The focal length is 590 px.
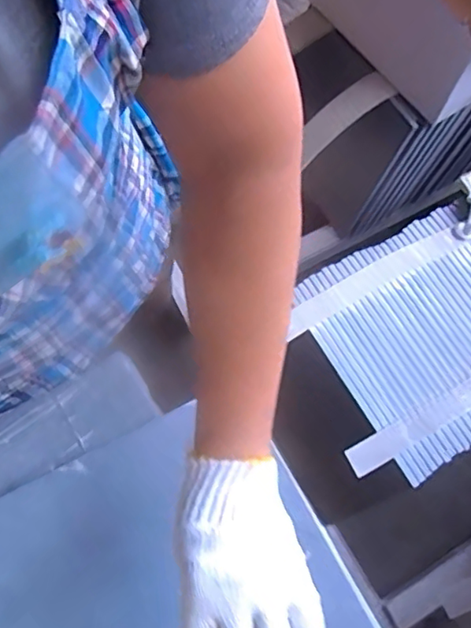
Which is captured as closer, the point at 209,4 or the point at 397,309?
the point at 209,4

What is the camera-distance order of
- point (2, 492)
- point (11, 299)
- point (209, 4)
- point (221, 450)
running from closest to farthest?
point (209, 4), point (11, 299), point (221, 450), point (2, 492)

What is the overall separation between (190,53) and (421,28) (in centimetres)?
71.3

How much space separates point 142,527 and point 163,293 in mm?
643

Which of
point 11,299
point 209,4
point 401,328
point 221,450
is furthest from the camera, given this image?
point 401,328

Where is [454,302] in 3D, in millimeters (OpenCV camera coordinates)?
(311, -15, 842)

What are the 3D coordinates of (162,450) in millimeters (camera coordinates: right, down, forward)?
(-72, 135, 578)

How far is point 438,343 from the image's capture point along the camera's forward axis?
2.686ft

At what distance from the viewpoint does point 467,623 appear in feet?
3.527

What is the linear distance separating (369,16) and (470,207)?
33.7 centimetres

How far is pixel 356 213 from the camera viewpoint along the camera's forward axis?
1.098m

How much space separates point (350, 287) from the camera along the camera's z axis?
838 millimetres

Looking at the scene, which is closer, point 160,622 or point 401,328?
point 160,622

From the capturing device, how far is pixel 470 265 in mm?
866

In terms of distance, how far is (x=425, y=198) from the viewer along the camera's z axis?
1.292 metres

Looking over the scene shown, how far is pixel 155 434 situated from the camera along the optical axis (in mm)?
584

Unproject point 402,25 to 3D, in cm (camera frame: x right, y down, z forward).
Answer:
(24.4, -42.1, 88.2)

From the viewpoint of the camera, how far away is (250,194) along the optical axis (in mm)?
315

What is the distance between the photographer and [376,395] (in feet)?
2.560

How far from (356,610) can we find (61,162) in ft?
1.523

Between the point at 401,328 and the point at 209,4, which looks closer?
the point at 209,4

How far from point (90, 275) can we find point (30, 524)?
0.241 metres

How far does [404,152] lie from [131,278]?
58.5 centimetres
